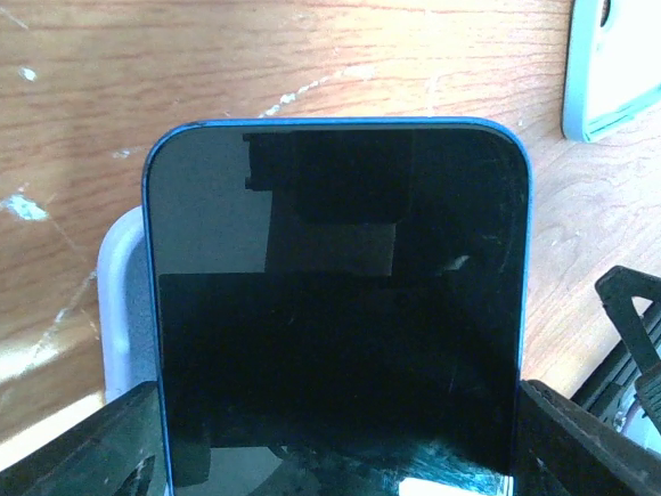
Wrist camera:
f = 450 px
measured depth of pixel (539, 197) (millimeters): 222
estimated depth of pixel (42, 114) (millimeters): 81
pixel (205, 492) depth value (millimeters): 90
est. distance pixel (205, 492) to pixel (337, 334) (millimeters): 43
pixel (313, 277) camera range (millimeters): 84
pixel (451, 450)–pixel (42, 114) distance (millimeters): 101
